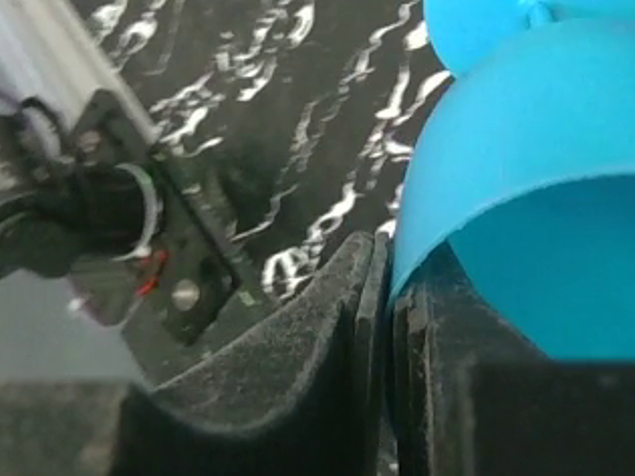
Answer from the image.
> Out of pixel 452,19 and pixel 299,247, which is closer in?
pixel 452,19
> Give the depth of pixel 315,333 relative to the camera.
9.4 cm
> Who's farther from the camera here, pixel 259,25 or pixel 553,220?
pixel 259,25
> How far from the camera would you say pixel 349,47 is?
46.0 cm
> How far is pixel 263,83 from me, looking through this camera?
50.5 cm
